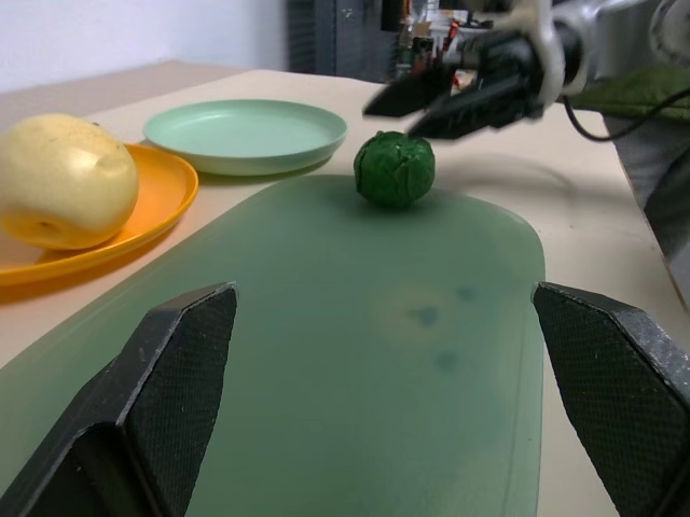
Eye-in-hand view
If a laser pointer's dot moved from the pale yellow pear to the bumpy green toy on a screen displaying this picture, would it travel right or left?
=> right
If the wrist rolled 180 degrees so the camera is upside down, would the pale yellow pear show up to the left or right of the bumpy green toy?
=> right
